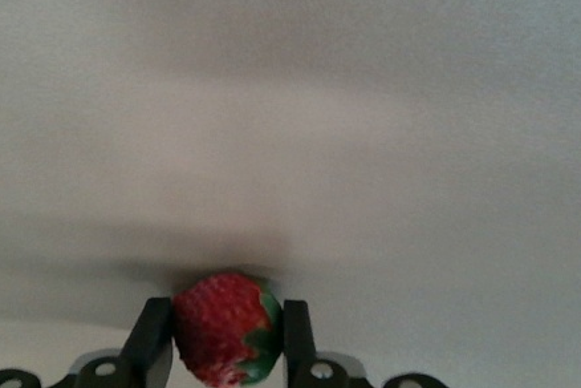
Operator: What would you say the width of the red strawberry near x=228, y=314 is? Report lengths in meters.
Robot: 0.031 meters.
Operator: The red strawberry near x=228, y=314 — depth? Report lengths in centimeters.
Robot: 14.1 centimeters.
